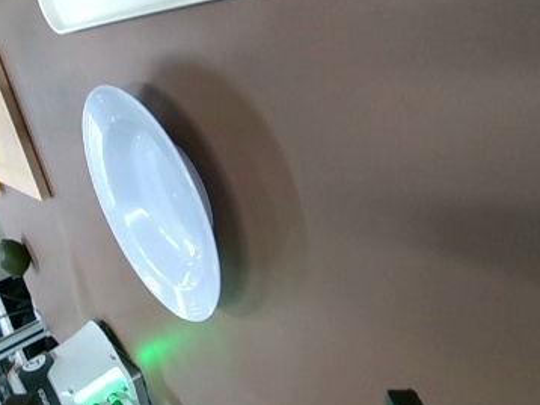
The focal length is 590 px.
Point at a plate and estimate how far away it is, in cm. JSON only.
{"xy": [151, 195], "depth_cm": 55.3}
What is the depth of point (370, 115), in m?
0.300
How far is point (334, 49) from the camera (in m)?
0.303
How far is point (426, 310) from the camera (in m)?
0.321
